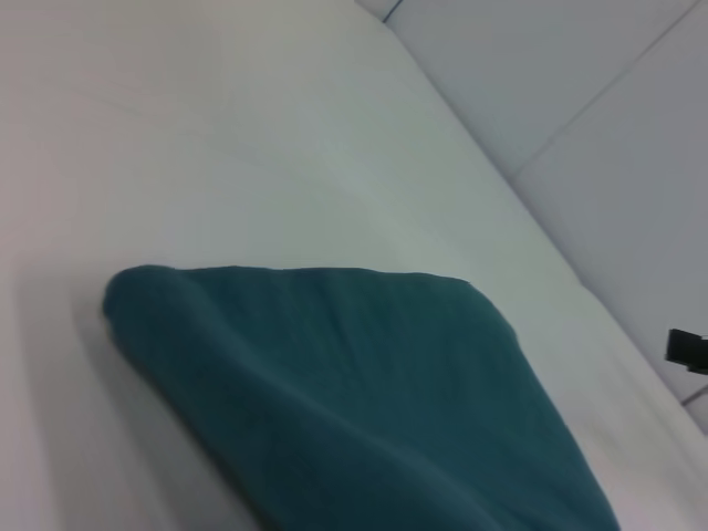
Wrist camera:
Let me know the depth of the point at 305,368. 12.3 inches
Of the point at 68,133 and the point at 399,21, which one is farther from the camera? the point at 399,21
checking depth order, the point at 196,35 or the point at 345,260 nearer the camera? the point at 345,260
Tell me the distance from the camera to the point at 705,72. 32.9 inches
